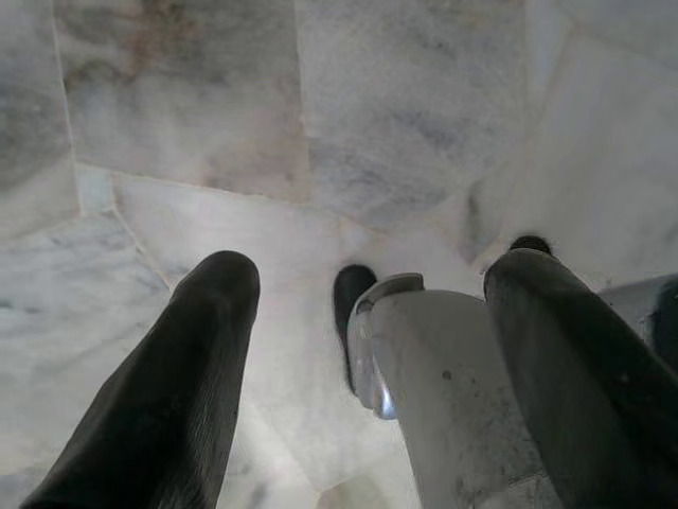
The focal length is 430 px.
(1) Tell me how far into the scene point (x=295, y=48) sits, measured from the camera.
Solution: About 57.1 centimetres.
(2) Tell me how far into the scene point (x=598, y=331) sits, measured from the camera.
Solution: About 6.8 centimetres.
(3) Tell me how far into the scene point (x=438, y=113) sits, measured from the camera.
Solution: About 59.5 centimetres.
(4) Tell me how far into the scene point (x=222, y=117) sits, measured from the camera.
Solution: About 57.9 centimetres.
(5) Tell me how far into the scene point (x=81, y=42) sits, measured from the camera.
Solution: About 55.3 centimetres.
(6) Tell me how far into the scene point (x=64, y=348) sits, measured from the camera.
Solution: About 61.5 centimetres.
